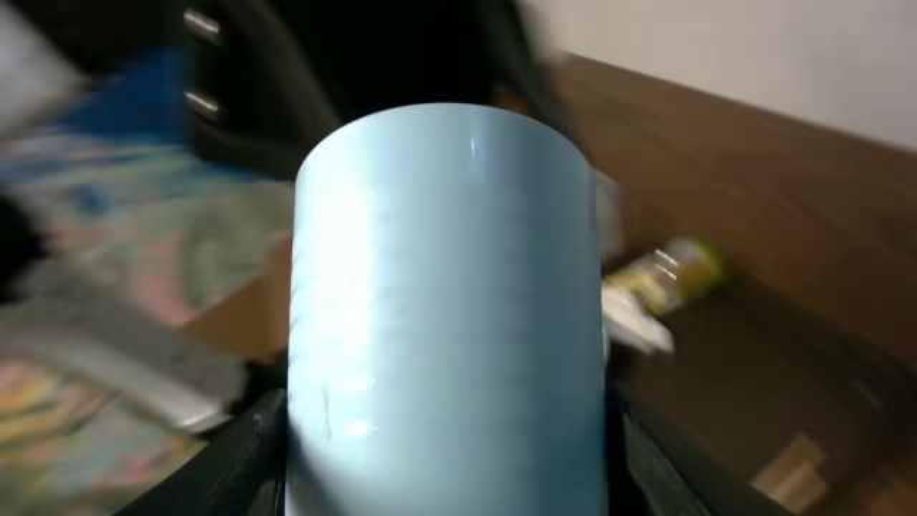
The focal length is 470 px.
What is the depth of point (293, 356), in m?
0.089
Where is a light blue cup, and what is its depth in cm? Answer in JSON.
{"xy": [447, 409], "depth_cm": 7.3}
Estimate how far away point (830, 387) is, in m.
0.385
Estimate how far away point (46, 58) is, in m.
0.198
